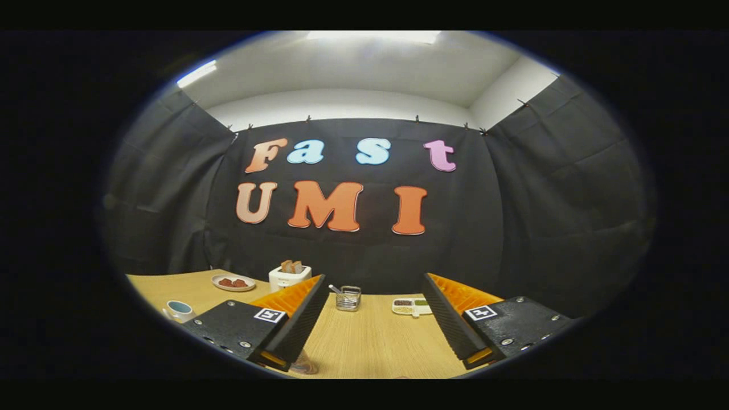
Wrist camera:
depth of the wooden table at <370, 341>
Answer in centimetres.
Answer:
~37 centimetres
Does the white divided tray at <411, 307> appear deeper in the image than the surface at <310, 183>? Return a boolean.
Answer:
false
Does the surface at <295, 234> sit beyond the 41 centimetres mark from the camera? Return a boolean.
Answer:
true
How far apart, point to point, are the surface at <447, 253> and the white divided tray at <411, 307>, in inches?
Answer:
~15 inches
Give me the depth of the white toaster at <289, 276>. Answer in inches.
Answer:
~21 inches
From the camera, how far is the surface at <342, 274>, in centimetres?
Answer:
~84 centimetres
